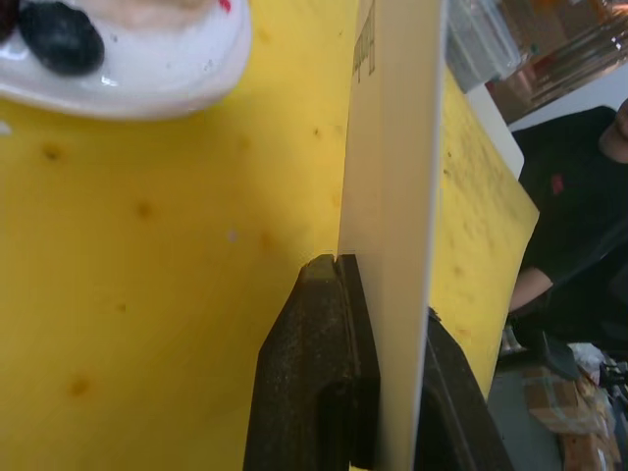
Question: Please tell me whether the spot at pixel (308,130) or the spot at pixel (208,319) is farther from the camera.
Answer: The spot at pixel (308,130)

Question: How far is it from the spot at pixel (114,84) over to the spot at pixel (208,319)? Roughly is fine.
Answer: 0.06 metres

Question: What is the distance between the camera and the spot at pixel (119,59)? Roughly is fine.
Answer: 0.09 metres

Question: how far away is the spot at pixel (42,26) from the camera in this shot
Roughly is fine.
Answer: 0.08 metres

